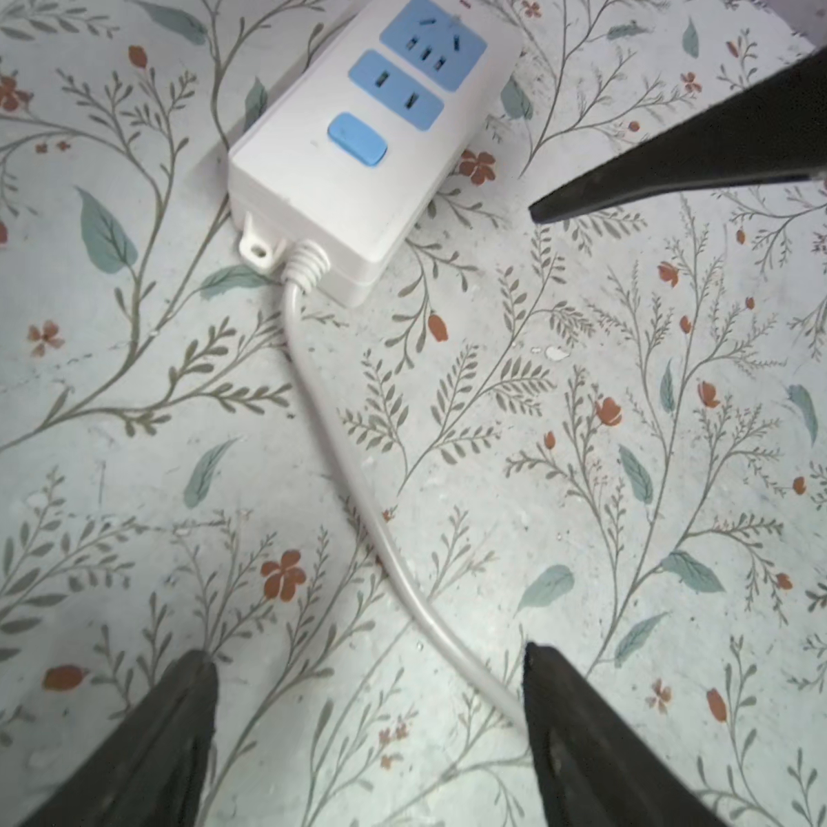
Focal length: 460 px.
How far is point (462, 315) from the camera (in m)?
0.182
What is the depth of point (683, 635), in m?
0.178
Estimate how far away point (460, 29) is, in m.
0.177
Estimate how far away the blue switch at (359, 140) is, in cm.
14.8
